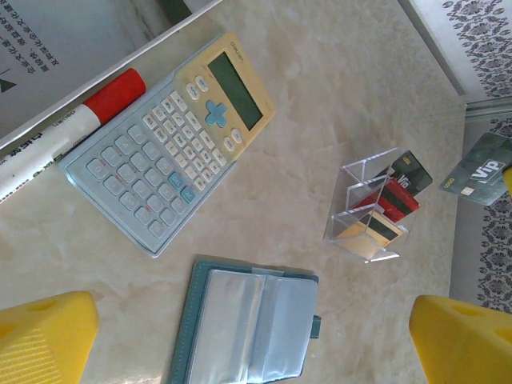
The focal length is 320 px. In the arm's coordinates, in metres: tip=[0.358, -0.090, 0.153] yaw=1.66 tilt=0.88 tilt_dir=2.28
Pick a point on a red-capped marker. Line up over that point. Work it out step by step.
Red-capped marker: pixel (72, 128)
Spot straight below the gripper: (95, 251)
Offset right in the image ~ -0.018 m
Offset up in the image ~ 0.071 m
Image right, in the arm's axes = (cos(yaw), sin(yaw)) = (cos(1.66), sin(1.66)) = (-0.089, 0.996)
Image up, in the arm's axes = (-sin(yaw), cos(yaw)) = (-0.996, -0.089)
Move = offset right * image right + offset up * image up = -0.018 * (-0.089, 0.996) + 0.071 * (-0.996, -0.089) = (-0.069, -0.024) m
Goal = tip + move = (0.358, -0.090) + (-0.069, -0.024) = (0.289, -0.114) m
Length of the move = sqrt((-0.069)**2 + (-0.024)**2) = 0.073 m
Already lined up (within 0.02 m)? 0.073 >= 0.02, so no
